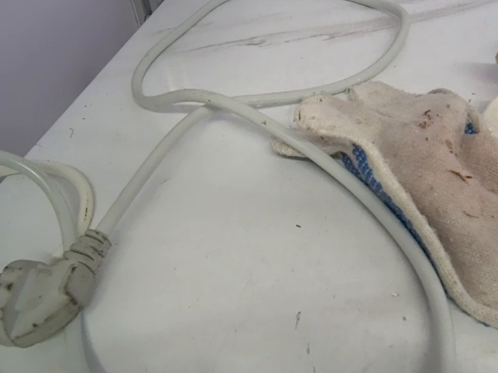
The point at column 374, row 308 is 0 mm above the table.
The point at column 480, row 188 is 22 mm above the table.
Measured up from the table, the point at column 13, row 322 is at 22 mm.
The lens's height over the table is 163 mm.
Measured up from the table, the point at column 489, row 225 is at 19 mm.
